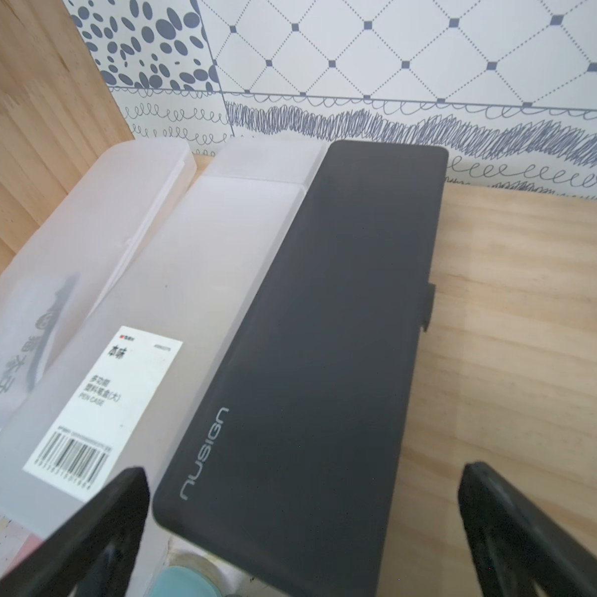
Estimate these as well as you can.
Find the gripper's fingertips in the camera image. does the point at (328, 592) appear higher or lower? Lower.
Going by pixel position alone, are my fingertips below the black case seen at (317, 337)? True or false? True.
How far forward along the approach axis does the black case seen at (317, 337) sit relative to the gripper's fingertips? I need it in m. 0.043m.
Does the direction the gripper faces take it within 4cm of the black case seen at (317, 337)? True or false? True.
